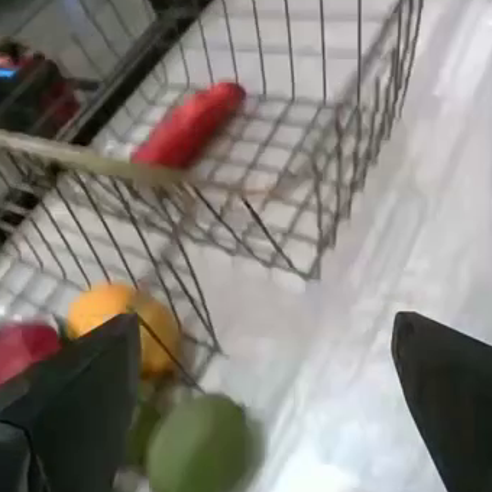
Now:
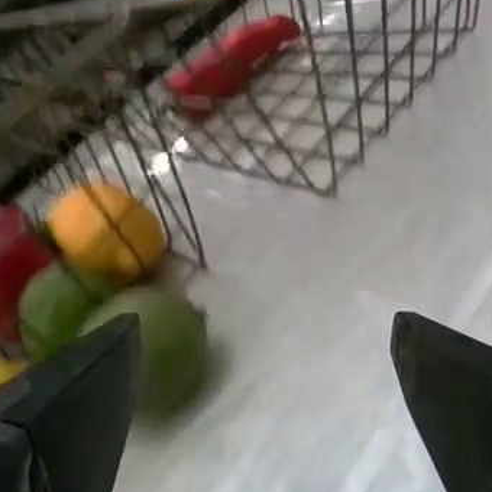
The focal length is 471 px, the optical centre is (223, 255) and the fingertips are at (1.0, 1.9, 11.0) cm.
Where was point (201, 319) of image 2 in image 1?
[242, 410]
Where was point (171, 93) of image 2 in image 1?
[136, 164]
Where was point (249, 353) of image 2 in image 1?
[279, 430]
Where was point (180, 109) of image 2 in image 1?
[147, 182]
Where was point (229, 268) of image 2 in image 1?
[240, 346]
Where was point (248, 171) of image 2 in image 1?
[230, 250]
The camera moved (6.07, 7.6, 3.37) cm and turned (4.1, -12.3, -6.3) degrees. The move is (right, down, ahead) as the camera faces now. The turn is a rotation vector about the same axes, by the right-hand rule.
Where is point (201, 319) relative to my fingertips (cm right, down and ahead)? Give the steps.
In image 1: (242, 410)
Lens distortion: small
Corrected for the turn = (242, 410) rotated by (-4.1, 12.3, 6.3) degrees = (327, 460)
Shift in y = 460 - 319 = 141 px
Pixels from centre = 460 - 255 = 205 px
Depth = (focal length * move down - pixels from centre * move ahead) / shift = (471 * 7.6 - 205 * 3.37) / 141 = (3579.6 - 690.85) / 141 = 2888.75 / 141 = 20.5 cm
Right of the camera = (x - centre x) * depth / focal length = (201 - 223) * 20.5 / 471 = -1.0 cm
Down from the camera = (y - centre y) * depth / focal length = (319 - 255) * 20.5 / 471 = 2.8 cm
Offset = (right, down, depth) - fingertips = (-1.0, 2.8, 20.5) - (1.0, 1.9, 11.0) = (-2.0, 0.9, 9.5) cm
Would the fingertips close on that exact spot? no
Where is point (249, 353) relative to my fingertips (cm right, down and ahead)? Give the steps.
In image 1: (279, 430)
Lens distortion: small
Corrected for the turn = (279, 430) rotated by (-4.1, 12.3, 6.3) degrees = (366, 490)
Shift in y = 490 - 353 = 137 px
Pixels from centre = 490 - 255 = 235 px
Depth = (focal length * move down - pixels from centre * move ahead) / shift = (471 * 7.6 - 235 * 3.37) / 137 = (3579.6 - 791.95) / 137 = 2787.65 / 137 = 20.3 cm
Right of the camera = (x - centre x) * depth / focal length = (249 - 223) * 20.3 / 471 = 1.1 cm
Down from the camera = (y - centre y) * depth / focal length = (353 - 255) * 20.3 / 471 = 4.2 cm
Offset = (right, down, depth) - fingertips = (1.1, 4.2, 20.3) - (1.0, 1.9, 11.0) = (0.1, 2.3, 9.3) cm
Would the fingertips close on that exact spot? no
